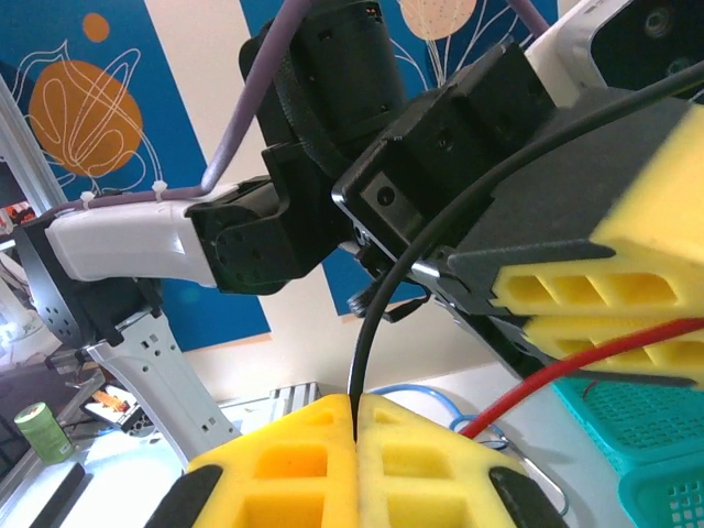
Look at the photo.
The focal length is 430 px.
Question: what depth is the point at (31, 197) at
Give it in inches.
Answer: 25.4

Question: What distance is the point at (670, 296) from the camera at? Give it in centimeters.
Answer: 7.9

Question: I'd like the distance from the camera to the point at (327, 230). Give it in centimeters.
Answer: 23.4

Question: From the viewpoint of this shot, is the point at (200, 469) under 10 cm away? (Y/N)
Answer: Y

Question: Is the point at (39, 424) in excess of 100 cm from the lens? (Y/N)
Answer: N

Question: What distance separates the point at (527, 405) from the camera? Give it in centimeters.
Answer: 63.0

